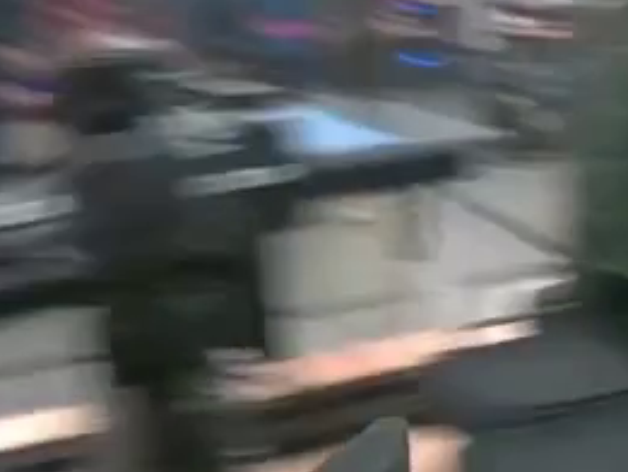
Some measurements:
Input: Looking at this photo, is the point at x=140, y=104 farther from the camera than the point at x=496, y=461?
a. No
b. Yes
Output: b
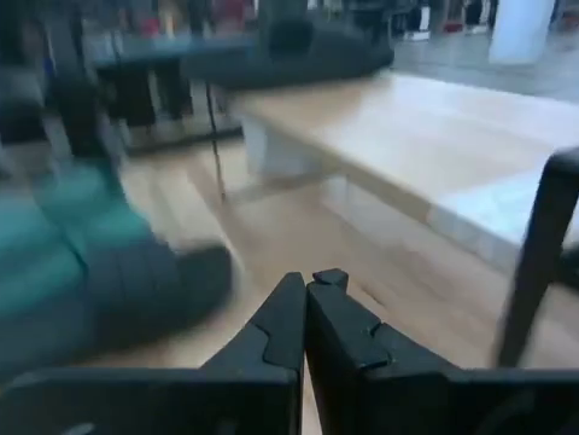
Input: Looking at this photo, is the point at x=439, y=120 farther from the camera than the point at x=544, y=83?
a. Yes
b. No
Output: b
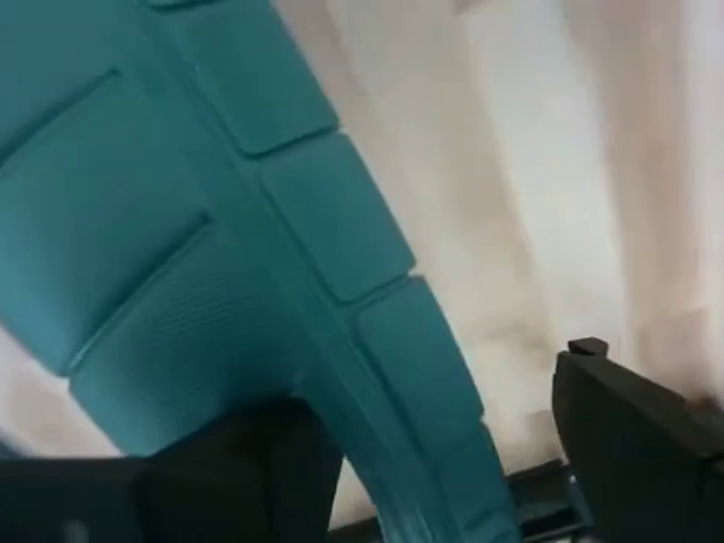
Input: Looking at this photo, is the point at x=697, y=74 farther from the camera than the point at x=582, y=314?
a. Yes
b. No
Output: b
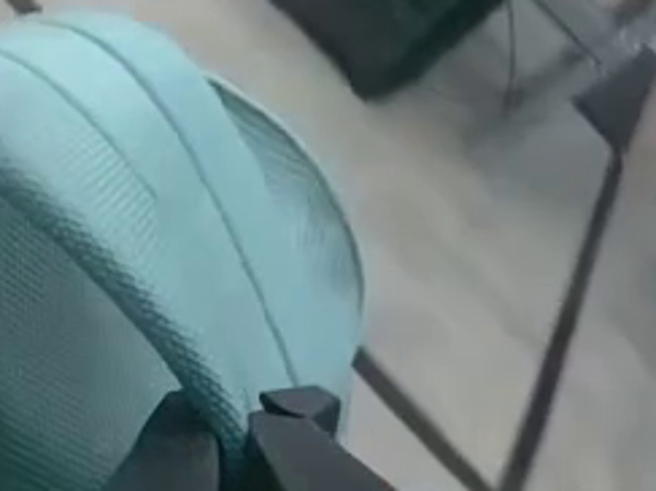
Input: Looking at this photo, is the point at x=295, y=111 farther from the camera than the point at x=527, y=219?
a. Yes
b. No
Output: b
